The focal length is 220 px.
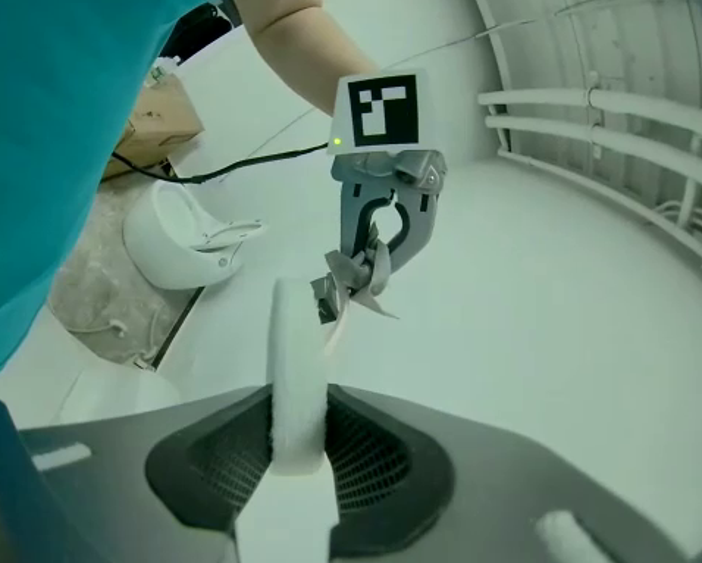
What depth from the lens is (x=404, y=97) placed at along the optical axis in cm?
13.5

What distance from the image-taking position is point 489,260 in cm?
82.8

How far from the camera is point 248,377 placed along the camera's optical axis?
2.375 feet

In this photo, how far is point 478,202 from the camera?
1.170 meters

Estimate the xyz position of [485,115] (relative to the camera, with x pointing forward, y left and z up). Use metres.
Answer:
(1.458, -1.151, 1.318)

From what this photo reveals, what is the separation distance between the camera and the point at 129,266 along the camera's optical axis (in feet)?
3.028

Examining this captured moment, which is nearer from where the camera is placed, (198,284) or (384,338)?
(384,338)

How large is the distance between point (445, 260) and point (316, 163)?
1.211 metres

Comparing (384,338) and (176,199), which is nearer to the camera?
(384,338)

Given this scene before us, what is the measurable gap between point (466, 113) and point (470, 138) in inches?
7.98

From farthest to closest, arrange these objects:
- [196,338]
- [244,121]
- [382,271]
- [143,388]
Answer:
[244,121] > [196,338] > [143,388] > [382,271]

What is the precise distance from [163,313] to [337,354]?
1.214 metres

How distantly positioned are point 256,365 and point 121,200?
141.1 cm

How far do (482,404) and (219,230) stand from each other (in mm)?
1471

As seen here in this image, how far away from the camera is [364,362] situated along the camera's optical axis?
2.183ft

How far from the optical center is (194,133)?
108.2 cm

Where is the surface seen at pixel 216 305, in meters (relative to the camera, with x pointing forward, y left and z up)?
(1.196, 0.821, -0.151)

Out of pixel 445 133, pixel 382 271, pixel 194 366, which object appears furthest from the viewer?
pixel 445 133

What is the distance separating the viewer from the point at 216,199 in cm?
156.3

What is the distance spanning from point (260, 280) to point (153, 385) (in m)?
0.876

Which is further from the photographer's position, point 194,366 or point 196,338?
point 196,338

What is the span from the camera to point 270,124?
132.7 centimetres

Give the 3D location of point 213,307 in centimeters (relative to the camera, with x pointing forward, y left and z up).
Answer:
(118.1, 83.3, -16.8)
